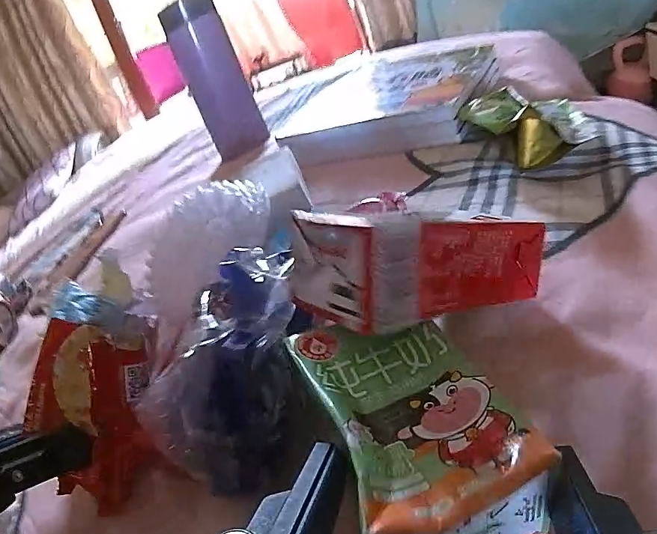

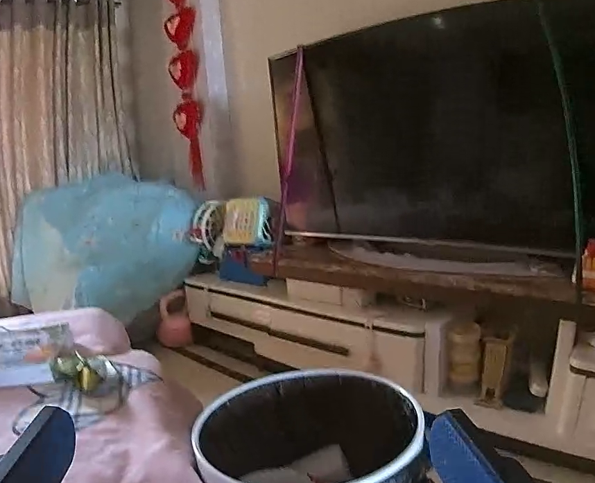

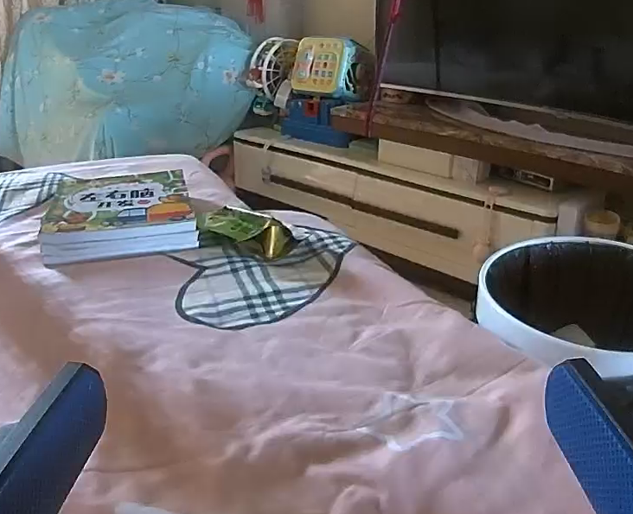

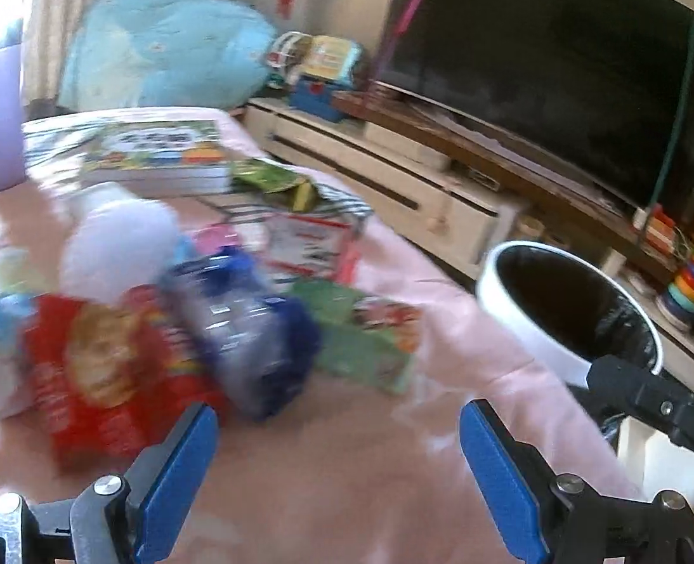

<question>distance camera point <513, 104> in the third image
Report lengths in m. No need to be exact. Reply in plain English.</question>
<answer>Its depth is about 1.32 m.</answer>
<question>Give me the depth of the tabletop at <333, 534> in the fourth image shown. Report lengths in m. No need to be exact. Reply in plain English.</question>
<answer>0.14 m from the camera.</answer>
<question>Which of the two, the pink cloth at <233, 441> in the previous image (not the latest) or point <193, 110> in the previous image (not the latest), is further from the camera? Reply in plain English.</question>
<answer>Point <193, 110> in the previous image (not the latest) is further.</answer>
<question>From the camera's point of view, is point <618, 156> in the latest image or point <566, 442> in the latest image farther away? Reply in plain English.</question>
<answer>I'd go with point <618, 156> in the latest image.</answer>
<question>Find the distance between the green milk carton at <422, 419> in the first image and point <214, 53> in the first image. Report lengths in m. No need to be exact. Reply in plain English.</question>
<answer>0.46 m</answer>
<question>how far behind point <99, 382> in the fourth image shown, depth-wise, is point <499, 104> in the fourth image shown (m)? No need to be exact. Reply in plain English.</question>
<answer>Something like 1.01 m.</answer>
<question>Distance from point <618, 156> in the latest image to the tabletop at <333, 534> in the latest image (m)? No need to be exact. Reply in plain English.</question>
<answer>Estimated: 1.28 m.</answer>
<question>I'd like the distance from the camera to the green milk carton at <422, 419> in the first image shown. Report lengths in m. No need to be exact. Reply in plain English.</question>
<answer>Its depth is about 0.10 m.</answer>
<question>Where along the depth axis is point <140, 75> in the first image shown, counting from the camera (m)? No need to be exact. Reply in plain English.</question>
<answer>2.29 m or so.</answer>
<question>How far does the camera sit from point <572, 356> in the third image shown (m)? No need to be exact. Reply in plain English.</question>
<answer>I'd say 0.31 m.</answer>
